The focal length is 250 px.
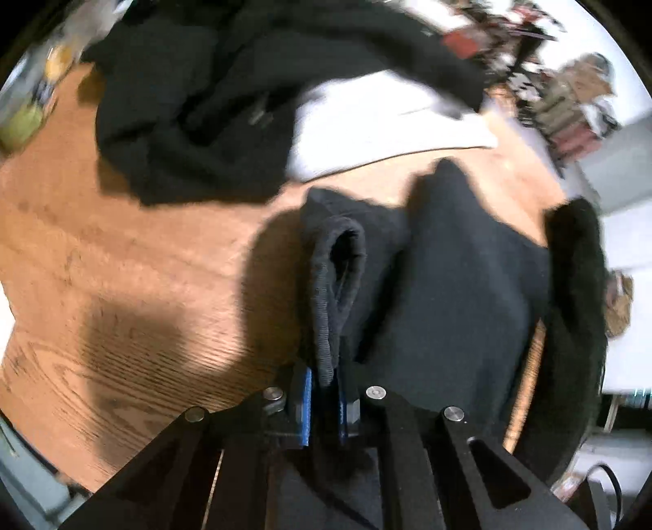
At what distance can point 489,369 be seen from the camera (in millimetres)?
147

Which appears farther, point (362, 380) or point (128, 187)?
point (128, 187)

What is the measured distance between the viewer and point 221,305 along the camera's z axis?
136 mm

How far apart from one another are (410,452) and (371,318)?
0.090 meters

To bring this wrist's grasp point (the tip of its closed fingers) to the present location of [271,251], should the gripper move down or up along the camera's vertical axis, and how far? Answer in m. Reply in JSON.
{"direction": "up", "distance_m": 0.051}

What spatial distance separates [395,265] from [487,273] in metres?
0.083

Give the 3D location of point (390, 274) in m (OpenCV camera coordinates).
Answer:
(0.039, -0.002, 0.142)

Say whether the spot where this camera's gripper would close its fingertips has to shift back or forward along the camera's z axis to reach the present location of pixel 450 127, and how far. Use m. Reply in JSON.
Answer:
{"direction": "forward", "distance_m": 0.081}

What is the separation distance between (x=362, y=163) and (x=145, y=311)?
183 mm

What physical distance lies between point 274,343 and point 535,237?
0.361 m

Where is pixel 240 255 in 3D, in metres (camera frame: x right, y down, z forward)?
(-0.050, -0.014, 0.144)

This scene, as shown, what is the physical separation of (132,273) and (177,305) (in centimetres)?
3.9

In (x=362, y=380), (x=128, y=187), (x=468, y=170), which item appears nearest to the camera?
(x=362, y=380)

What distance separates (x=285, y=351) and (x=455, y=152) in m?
0.262

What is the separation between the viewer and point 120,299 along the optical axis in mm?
118

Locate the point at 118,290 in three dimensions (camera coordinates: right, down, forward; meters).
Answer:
(-0.130, 0.007, 0.118)

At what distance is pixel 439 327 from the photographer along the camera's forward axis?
0.140 m

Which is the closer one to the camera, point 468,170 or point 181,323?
point 181,323

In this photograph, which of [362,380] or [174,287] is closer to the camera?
[362,380]

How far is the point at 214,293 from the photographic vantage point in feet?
0.446

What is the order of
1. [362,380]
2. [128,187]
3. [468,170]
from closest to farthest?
[362,380], [128,187], [468,170]

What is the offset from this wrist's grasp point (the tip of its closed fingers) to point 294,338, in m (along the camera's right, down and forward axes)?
(-0.017, 0.000, 0.011)

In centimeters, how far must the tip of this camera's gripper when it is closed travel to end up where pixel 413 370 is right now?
5.6

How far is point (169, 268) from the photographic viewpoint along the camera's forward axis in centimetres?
13.0

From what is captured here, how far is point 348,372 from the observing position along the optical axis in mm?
88

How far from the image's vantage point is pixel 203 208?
14.1 centimetres

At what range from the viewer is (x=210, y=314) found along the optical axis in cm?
13.3
